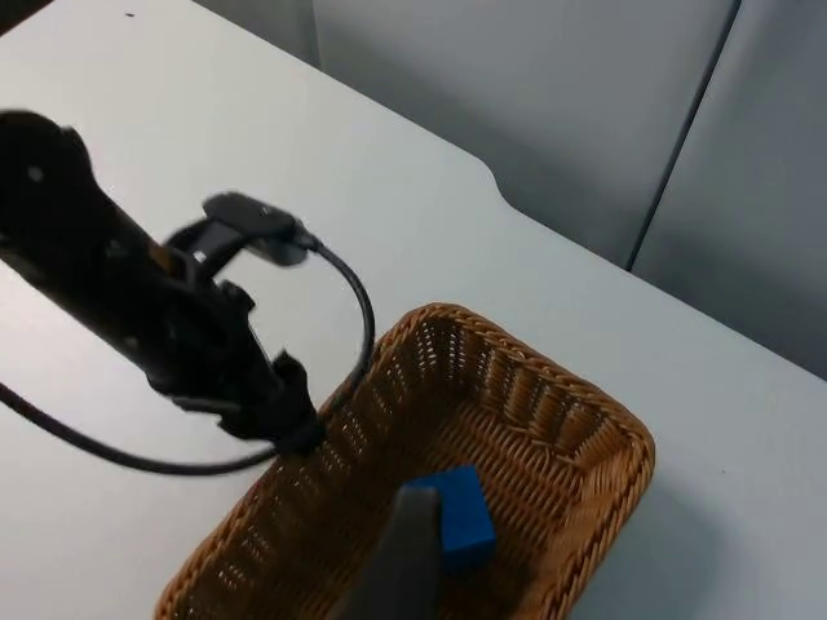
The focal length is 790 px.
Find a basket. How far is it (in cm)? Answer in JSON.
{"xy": [455, 393], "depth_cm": 57.8}
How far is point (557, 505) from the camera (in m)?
0.534
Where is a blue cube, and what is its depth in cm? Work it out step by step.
Location: (469, 536)
Edge pixels: (439, 472), (470, 567)
Apparent span = sqrt((470 - 439)^2 + (567 - 472)^2) = 100 px
Physical span: about 6.4 cm
Depth = focal length * physical span / apparent span = 790 * 6.4 / 100 = 50.6 cm
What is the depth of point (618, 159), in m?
0.642
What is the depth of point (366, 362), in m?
0.521
